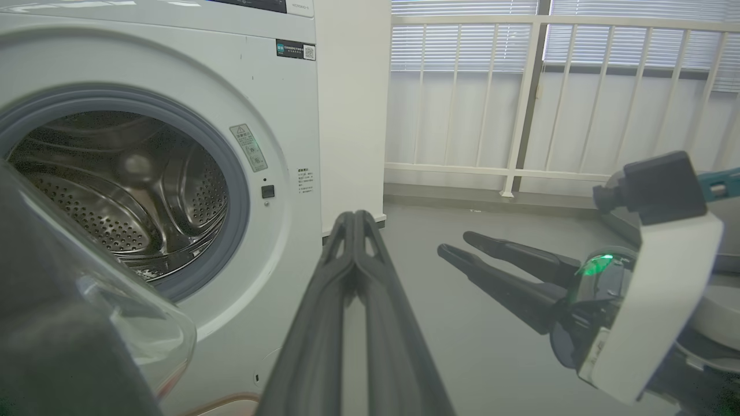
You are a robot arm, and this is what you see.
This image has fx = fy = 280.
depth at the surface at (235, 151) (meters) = 0.46
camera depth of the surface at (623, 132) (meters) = 1.53
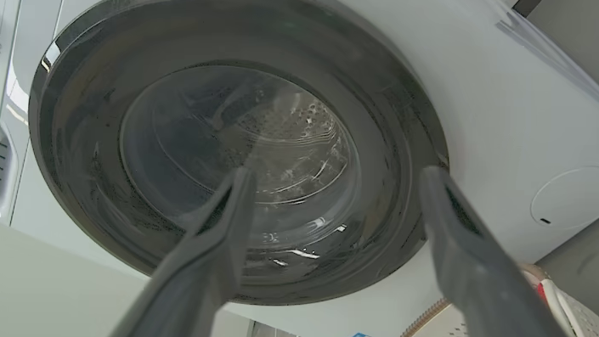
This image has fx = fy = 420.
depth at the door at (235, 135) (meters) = 0.56
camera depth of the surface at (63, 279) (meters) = 1.34
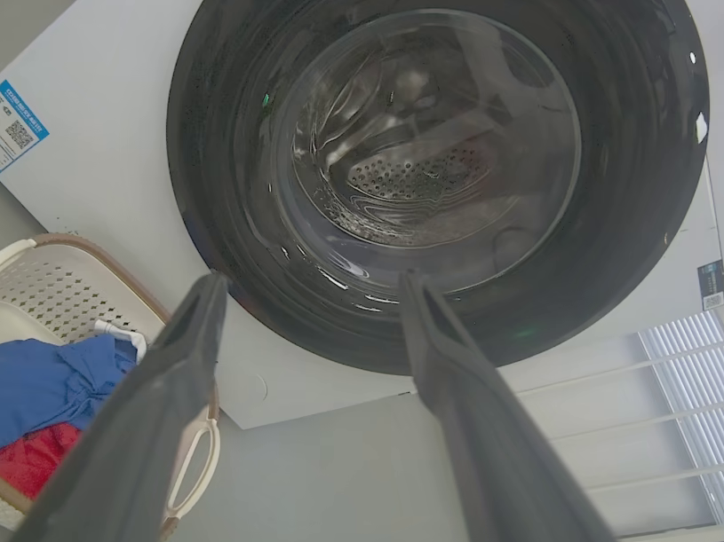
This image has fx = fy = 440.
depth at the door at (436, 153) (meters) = 0.48
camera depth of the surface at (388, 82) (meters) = 0.44
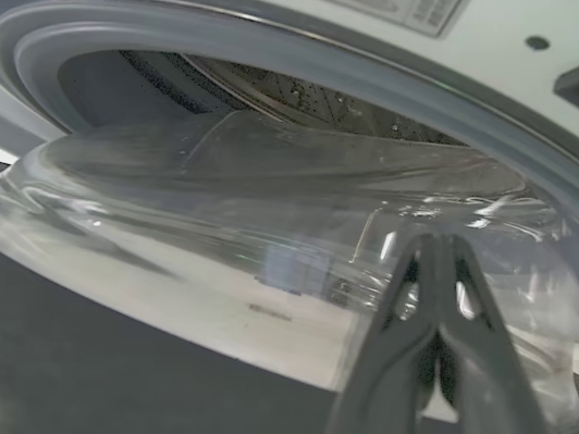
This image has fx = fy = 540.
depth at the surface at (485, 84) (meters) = 0.12
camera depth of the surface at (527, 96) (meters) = 0.12
